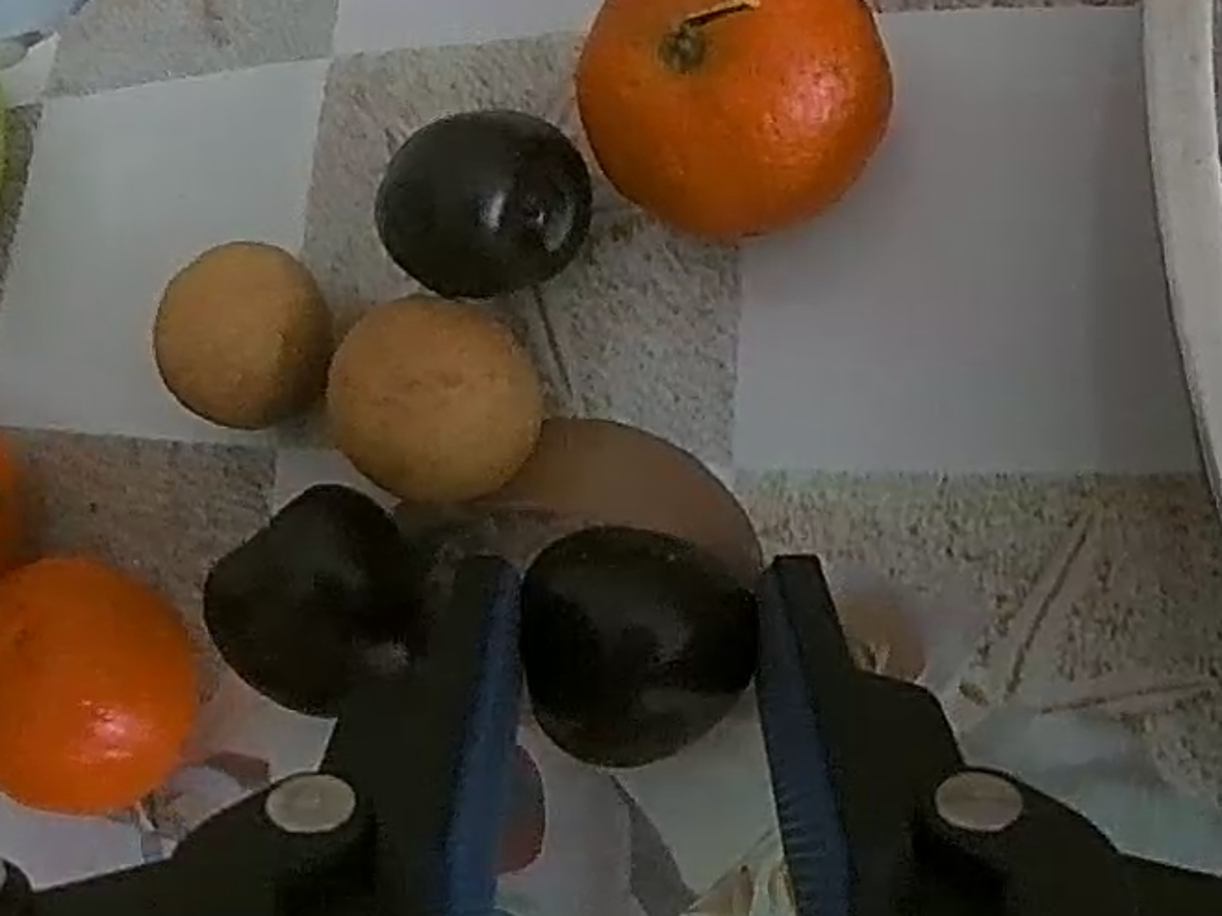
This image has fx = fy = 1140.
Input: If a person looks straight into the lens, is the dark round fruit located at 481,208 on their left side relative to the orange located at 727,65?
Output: no
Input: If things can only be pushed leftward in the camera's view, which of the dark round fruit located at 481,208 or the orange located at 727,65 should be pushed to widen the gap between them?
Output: the dark round fruit
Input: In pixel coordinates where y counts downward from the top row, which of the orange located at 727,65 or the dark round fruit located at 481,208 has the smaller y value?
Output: the orange
